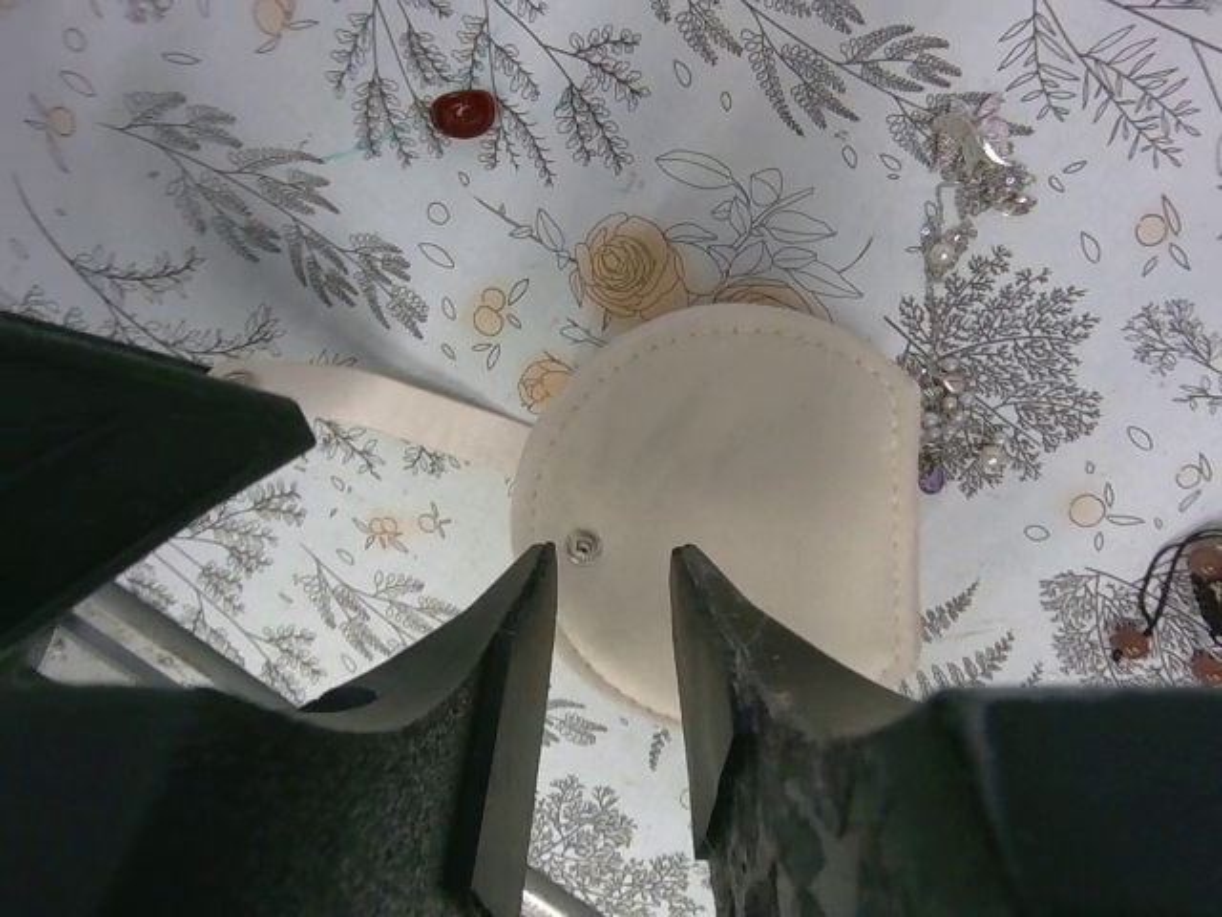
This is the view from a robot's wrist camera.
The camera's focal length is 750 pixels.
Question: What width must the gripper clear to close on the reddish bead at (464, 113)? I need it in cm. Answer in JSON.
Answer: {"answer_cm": 1.2}

